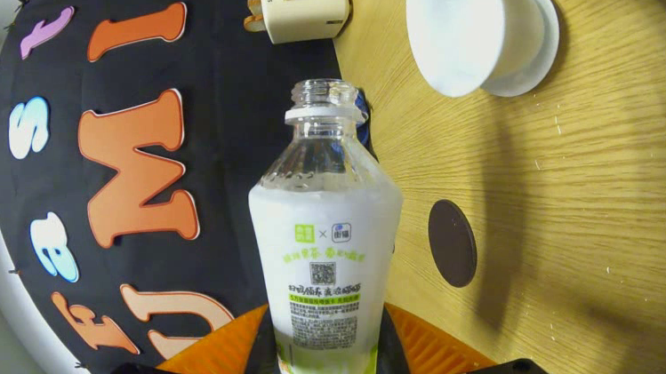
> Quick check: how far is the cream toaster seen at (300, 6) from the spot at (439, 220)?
16.7 inches
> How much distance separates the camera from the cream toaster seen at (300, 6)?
15.0 inches
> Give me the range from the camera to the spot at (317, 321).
3.6 inches
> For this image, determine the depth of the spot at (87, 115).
18.6 inches
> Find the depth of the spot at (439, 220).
10.5 inches
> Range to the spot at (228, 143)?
21.3 inches
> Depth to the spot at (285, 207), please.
3.3 inches
